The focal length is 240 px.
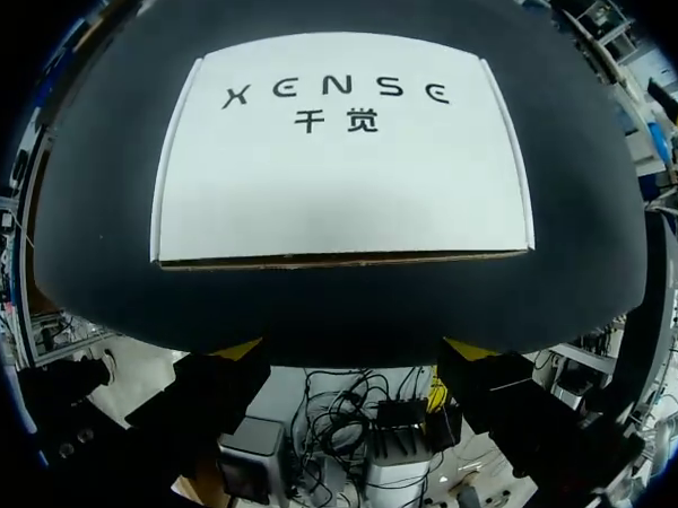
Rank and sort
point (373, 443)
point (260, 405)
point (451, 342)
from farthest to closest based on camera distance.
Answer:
1. point (260, 405)
2. point (373, 443)
3. point (451, 342)

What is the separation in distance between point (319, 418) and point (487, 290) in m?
0.901

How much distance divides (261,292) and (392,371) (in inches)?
32.58

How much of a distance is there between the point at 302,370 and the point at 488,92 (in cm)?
91.0

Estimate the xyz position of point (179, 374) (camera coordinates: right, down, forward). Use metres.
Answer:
(-0.062, 0.045, 0.067)

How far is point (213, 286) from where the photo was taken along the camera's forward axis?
0.443ft

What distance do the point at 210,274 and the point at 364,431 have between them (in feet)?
3.168

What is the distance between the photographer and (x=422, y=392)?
80.7 cm

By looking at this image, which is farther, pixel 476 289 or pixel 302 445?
pixel 302 445

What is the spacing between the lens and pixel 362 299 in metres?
0.136

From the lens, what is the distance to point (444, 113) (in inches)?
4.23

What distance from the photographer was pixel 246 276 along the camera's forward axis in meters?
0.135

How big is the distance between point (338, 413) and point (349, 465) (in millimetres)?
285

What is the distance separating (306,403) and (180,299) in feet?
2.782

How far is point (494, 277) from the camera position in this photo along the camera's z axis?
13.7 cm

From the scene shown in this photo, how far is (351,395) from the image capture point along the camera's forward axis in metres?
0.786

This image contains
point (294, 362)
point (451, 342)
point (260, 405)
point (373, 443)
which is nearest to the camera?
point (451, 342)

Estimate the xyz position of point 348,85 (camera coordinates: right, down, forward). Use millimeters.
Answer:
(4, -93, 107)

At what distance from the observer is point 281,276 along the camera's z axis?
136 mm

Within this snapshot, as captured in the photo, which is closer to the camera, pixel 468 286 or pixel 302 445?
pixel 468 286

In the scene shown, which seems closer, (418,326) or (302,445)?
(418,326)

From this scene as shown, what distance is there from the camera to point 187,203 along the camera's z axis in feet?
0.327

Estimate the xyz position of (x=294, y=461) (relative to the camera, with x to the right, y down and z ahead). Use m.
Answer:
(-0.202, 0.850, 0.691)
